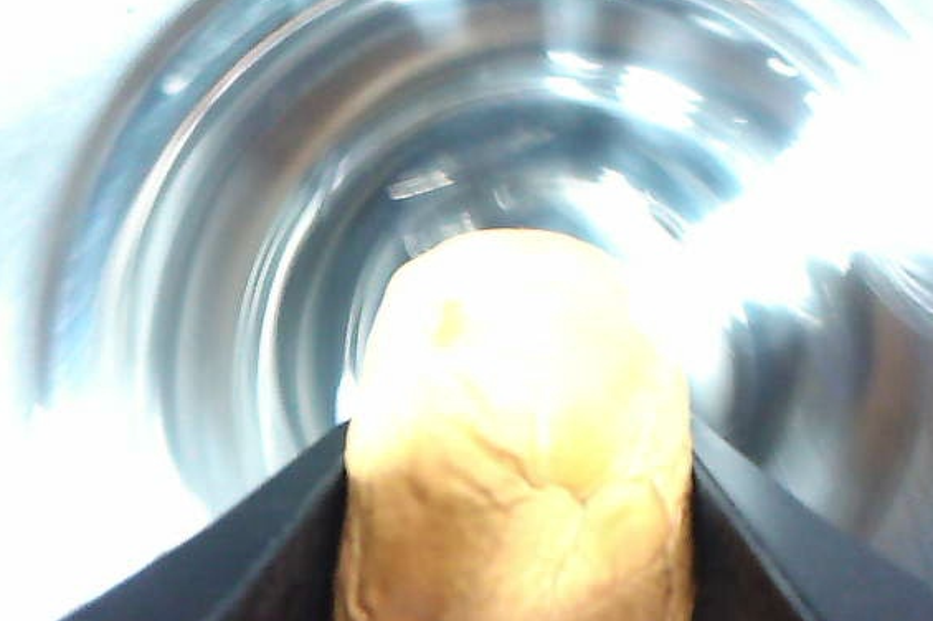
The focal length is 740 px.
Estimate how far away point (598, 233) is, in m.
0.254
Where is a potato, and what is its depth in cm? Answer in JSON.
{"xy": [517, 436], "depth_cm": 9.1}
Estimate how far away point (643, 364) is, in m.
0.103
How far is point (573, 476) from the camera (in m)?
0.092
